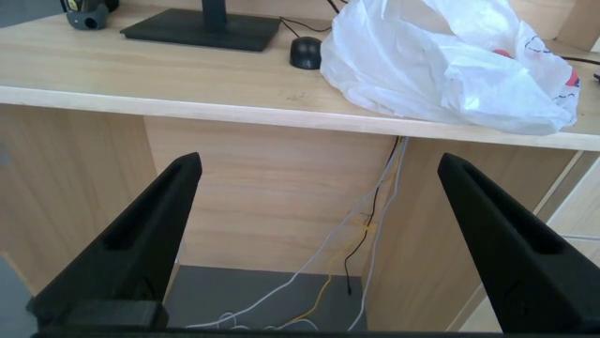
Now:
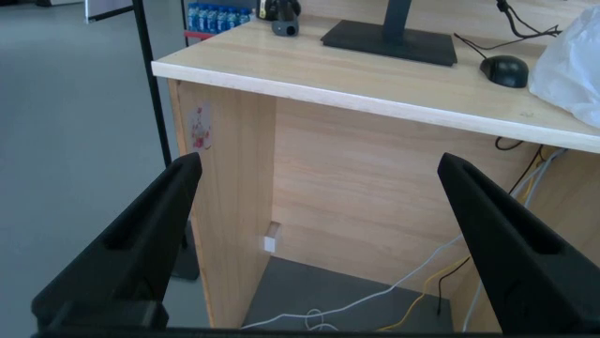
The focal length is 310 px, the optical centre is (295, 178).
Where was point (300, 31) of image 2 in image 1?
[111, 23]
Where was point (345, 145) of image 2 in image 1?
[222, 140]
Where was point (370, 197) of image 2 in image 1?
[262, 191]
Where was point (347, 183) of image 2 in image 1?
[235, 179]
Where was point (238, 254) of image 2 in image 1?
hidden
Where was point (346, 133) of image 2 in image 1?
[220, 129]
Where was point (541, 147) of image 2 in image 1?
hidden
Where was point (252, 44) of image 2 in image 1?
[27, 41]
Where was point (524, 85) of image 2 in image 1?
[318, 67]
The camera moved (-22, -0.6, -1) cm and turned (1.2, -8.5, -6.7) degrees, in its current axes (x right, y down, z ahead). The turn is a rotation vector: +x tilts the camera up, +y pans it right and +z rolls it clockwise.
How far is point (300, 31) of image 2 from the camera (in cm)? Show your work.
In image 1: (111, 23)
Lens distortion: small
With the camera's turn undone = (111, 23) rotated by (-1.2, 8.5, 6.7) degrees = (187, 25)
Parallax in x = 187 - 300 = -113 px
Pixels from centre = 187 - 295 = -108 px
Depth = (focal length * move right - pixels from centre * move ahead) / parallax = (310 * (-22) - (-108) * (-1)) / (-113) = (-6820 - 108) / (-113) = -6928 / (-113) = 61.3 cm
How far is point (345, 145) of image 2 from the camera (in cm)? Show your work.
In image 1: (222, 140)
Lens distortion: small
With the camera's turn undone = (222, 140) rotated by (-1.2, 8.5, 6.7) degrees = (274, 142)
Parallax in x = 274 - 345 = -71 px
Pixels from centre = 274 - 295 = -21 px
Depth = (focal length * move right - pixels from centre * move ahead) / parallax = (310 * (-22) - (-21) * (-1)) / (-71) = (-6820 - 21) / (-71) = -6841 / (-71) = 96.4 cm
